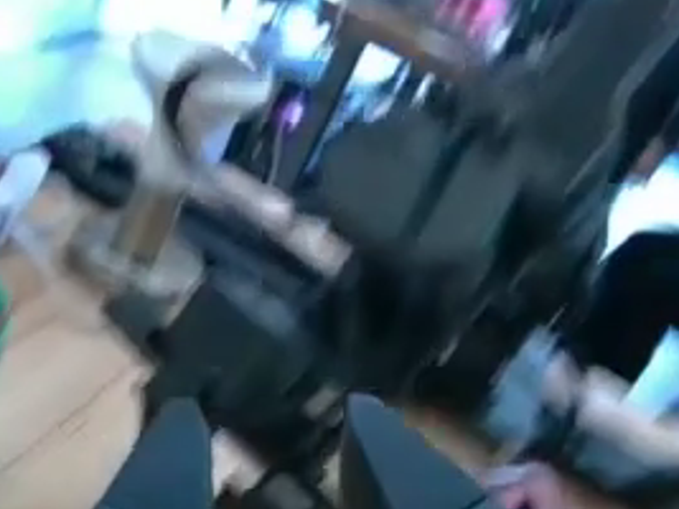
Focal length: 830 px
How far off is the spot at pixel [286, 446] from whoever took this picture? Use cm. Approximately 31.7 cm
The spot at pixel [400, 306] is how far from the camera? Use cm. Approximately 33.1 cm
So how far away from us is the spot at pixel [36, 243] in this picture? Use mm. Approximately 567 mm
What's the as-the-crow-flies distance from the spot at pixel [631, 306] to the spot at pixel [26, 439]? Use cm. Approximately 202.3 cm
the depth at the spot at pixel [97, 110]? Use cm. Approximately 276.5 cm
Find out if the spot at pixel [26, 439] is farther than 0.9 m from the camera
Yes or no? No
